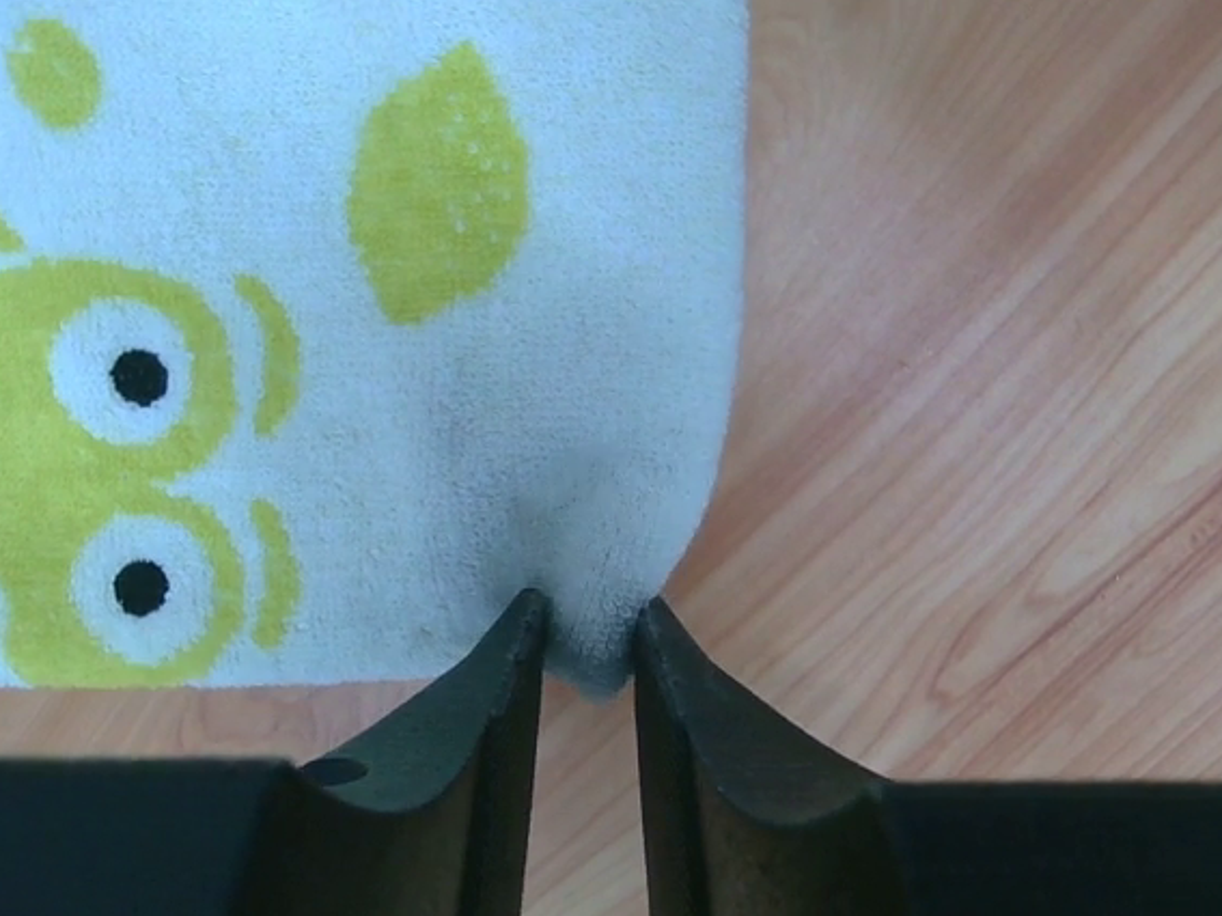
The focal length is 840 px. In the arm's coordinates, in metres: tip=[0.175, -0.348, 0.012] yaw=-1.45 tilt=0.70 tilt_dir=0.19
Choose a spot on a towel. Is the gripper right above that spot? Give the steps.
Towel: at (324, 309)
Spot straight below the gripper: (587, 623)
Error right in the image ≈ -0.043 m
Error up in the image ≈ 0.055 m
Image right, in the arm's axes = (cos(yaw), sin(yaw)) = (cos(-1.45), sin(-1.45)) = (0.121, -0.993)
Image up, in the arm's axes = (-sin(yaw), cos(yaw)) = (0.993, 0.121)
Move = error right × image right + error up × image up = -0.043 × (0.121, -0.993) + 0.055 × (0.993, 0.121) = (0.049, 0.049) m
Target = tip + move = (0.175, -0.348) + (0.049, 0.049) = (0.224, -0.299) m
Length of the move = √(0.049² + 0.049²) = 0.069 m
Lined up (within 0.02 m)? 0.069 ≥ 0.02, so no
